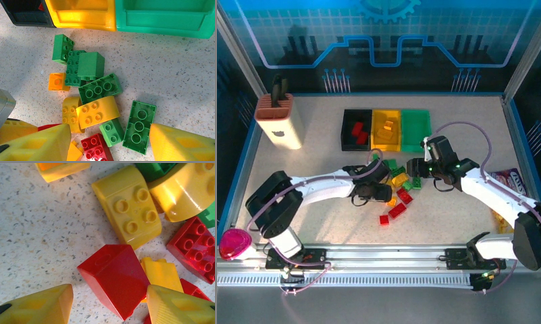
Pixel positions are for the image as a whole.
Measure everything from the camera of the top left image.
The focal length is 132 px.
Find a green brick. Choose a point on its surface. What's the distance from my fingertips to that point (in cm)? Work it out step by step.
Where the fingertips would meet: at (109, 130), depth ≈ 9.3 cm
Green brick: at (139, 126), depth ≈ 17.9 cm
Ahead = object depth - fingertip depth = 17.9 - 9.3 = 8.6 cm
Right of the fingertips ≈ 4.2 cm
Down from the fingertips ≈ 2.7 cm
Total distance = √(ahead² + right² + down²) = √(8.6² + 4.2² + 2.7²) = 9.9 cm
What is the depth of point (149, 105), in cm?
17.2
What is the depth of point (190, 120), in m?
0.17
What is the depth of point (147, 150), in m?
0.18
